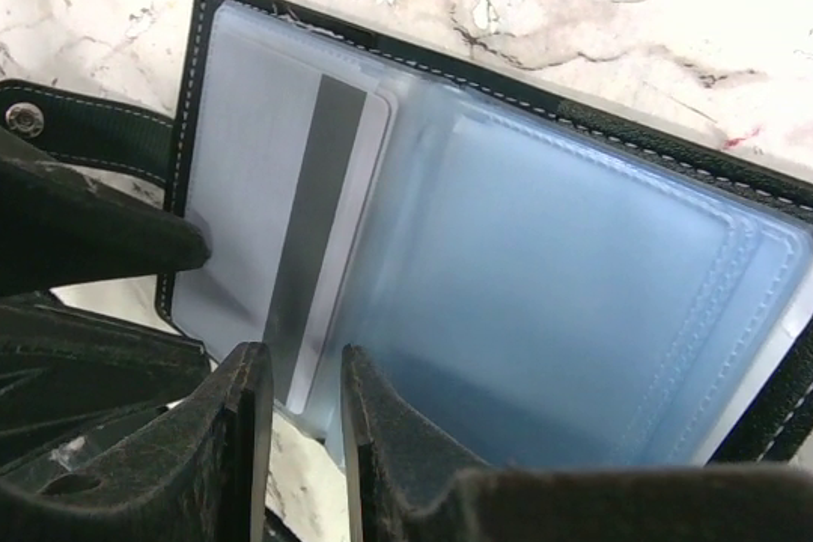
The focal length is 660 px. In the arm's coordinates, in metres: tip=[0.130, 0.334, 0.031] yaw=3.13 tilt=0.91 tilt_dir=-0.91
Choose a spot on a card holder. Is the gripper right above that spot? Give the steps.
Card holder: at (565, 273)
Going straight down, the gripper lands at: (331, 348)
Error right in the image ≈ 0.055 m
Error up in the image ≈ 0.025 m
Image right, in the arm's axes = (cos(yaw), sin(yaw)) = (cos(3.13), sin(3.13)) = (-1.000, 0.012)
Image up, in the arm's axes = (-sin(yaw), cos(yaw)) = (-0.012, -1.000)
Move = error right × image right + error up × image up = 0.055 × (-1.000, 0.012) + 0.025 × (-0.012, -1.000) = (-0.055, -0.024) m
Goal = tip + move = (0.130, 0.334) + (-0.055, -0.024) = (0.075, 0.310) m
Distance to move = √((-0.055)² + (-0.024)²) = 0.060 m
Lined up (within 0.02 m)? 0.060 ≥ 0.02, so no
